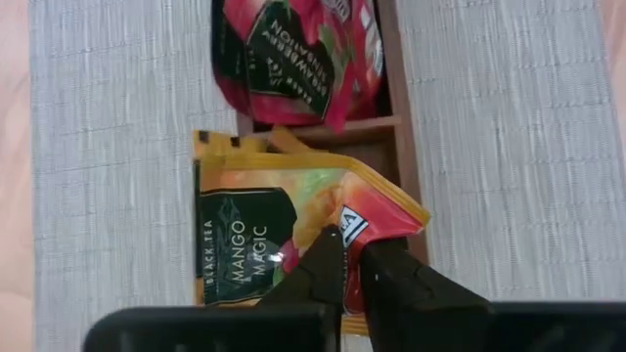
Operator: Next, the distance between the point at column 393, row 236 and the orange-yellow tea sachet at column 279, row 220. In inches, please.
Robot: 1.6 inches
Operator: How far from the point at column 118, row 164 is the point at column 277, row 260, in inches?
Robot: 5.9 inches
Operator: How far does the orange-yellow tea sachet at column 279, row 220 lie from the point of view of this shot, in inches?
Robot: 4.6 inches
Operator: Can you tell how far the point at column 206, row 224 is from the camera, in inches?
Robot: 4.7 inches
